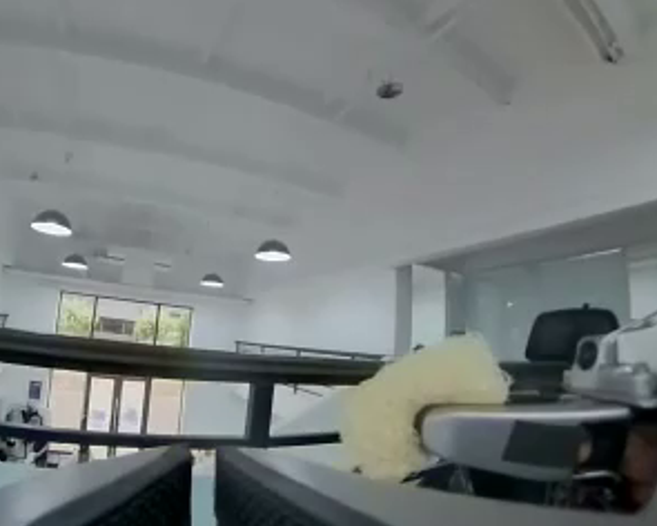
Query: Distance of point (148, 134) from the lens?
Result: The camera is 394.6 centimeters from point (148, 134).
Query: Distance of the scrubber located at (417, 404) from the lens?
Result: The camera is 17.1 centimeters from the scrubber located at (417, 404).
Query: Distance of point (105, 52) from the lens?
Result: The camera is 259.4 centimeters from point (105, 52).
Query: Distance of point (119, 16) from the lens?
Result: The camera is 230.1 centimeters from point (119, 16).
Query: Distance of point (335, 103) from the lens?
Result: The camera is 390.1 centimeters from point (335, 103).
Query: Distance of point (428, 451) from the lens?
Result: The camera is 16.5 centimeters from point (428, 451).
